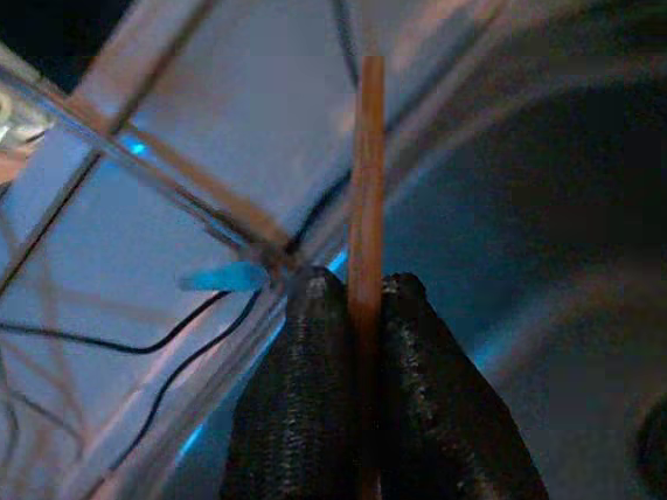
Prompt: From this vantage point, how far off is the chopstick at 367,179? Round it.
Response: 0.10 m

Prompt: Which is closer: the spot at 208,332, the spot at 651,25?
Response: The spot at 651,25

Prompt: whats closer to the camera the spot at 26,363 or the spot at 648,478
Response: The spot at 648,478

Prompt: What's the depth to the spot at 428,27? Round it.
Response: 0.44 m

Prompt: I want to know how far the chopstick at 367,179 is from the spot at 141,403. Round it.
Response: 0.49 m

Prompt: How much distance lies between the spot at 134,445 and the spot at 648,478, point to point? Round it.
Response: 0.47 m

